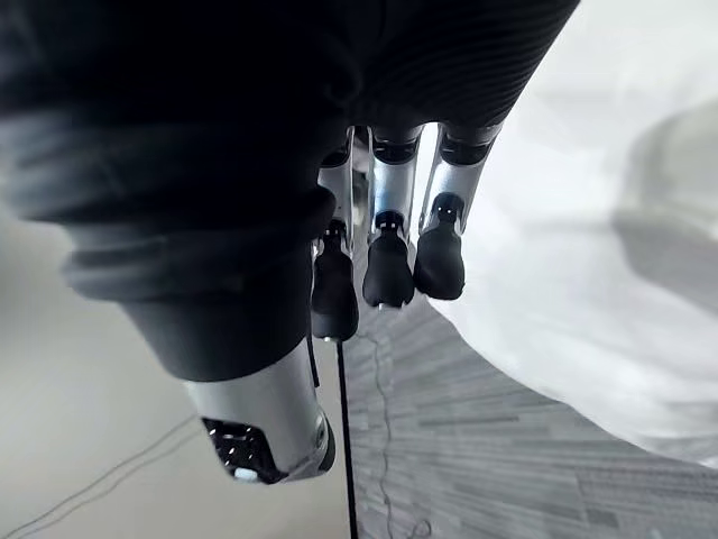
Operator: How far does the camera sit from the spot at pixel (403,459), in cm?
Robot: 137.7 cm
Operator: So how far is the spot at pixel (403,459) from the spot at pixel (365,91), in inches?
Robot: 59.9 in
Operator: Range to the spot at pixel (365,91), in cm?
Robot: 7.8 cm
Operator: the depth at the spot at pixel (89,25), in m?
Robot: 0.042 m
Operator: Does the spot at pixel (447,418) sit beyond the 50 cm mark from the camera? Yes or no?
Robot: yes
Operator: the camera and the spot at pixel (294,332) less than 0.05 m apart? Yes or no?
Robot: no
